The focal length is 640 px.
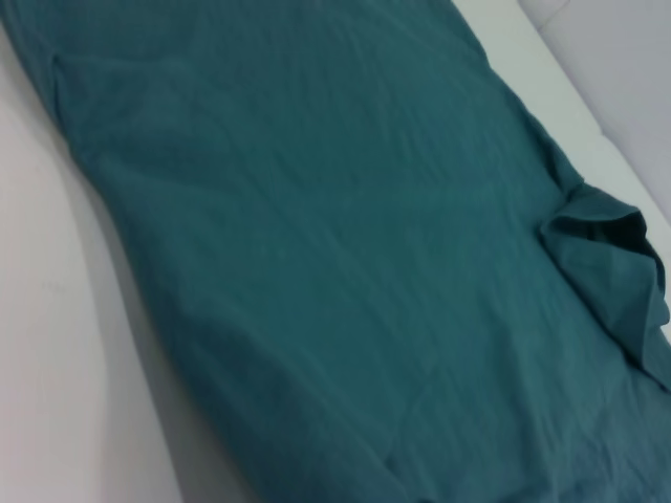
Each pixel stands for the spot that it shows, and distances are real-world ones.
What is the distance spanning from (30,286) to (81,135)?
7.1 centimetres

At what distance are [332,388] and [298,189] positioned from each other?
0.109 meters

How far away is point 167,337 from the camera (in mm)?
222

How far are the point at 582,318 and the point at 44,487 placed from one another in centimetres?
38.5

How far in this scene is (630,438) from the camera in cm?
40.6

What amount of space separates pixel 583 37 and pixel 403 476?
0.837 m

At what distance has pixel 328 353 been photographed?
0.266m

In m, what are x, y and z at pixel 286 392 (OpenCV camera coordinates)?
(-0.016, 0.051, 0.238)

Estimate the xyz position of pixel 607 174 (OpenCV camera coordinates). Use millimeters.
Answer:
(332, -97, 769)

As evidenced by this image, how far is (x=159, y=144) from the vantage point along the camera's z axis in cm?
27.2

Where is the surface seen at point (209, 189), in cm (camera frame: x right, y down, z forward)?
(-5.2, -2.9, 27.6)

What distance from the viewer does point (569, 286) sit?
47.8 centimetres

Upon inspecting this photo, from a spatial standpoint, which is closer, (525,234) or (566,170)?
(525,234)

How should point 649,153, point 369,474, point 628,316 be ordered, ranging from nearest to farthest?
point 369,474 → point 628,316 → point 649,153

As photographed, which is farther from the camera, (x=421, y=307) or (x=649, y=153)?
(x=649, y=153)

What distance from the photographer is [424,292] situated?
1.120ft

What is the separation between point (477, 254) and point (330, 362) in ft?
0.581

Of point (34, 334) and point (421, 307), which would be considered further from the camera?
point (421, 307)

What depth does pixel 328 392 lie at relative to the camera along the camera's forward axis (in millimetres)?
253

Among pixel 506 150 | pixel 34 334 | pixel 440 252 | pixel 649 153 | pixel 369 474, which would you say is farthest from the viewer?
pixel 649 153

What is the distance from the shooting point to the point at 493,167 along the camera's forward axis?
50.9 centimetres

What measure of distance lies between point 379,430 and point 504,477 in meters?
0.078

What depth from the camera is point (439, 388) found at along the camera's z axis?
11.97 inches
